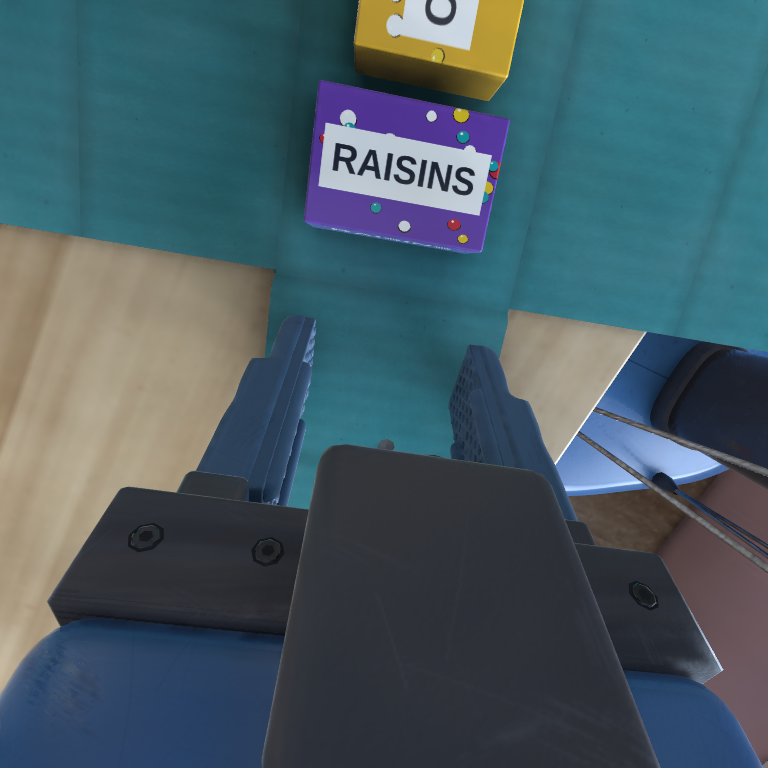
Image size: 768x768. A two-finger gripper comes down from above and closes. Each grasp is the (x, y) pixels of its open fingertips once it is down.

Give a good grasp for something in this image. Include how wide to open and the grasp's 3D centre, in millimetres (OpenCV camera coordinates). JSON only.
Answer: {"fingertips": [[284, 160], [509, 204]], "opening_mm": 77, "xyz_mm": [5, -67, 145]}

